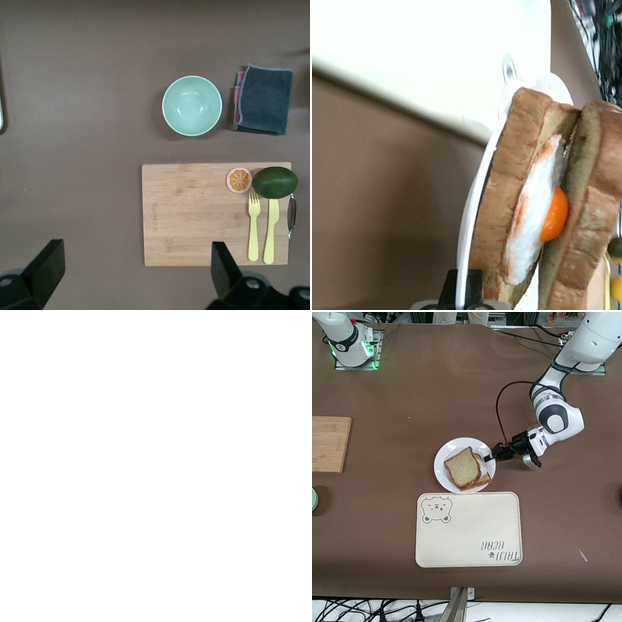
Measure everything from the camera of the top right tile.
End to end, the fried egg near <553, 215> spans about 3 in.
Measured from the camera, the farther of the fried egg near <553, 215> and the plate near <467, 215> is the fried egg.
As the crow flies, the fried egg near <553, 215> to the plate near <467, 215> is 2 in.
